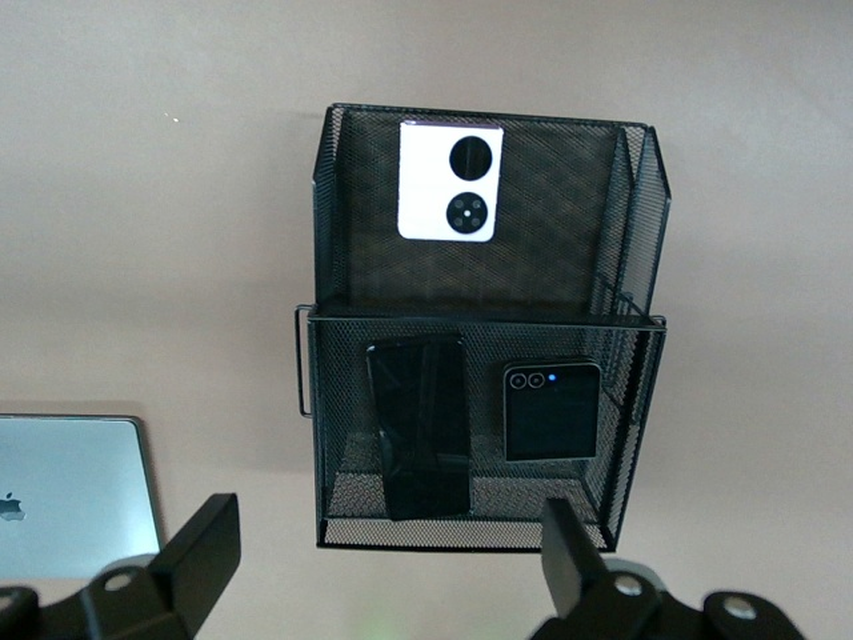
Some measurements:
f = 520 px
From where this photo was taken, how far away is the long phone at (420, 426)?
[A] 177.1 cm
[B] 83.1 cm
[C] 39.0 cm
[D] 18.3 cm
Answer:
[C]
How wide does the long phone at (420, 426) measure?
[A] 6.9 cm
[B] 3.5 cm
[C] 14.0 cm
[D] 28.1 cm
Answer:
[A]
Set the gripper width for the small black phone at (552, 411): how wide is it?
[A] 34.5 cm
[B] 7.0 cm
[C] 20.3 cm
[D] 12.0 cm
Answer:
[B]
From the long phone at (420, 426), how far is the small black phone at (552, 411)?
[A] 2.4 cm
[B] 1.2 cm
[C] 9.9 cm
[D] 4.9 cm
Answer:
[C]
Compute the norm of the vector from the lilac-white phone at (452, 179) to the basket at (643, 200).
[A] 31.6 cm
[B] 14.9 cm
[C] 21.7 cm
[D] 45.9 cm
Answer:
[B]
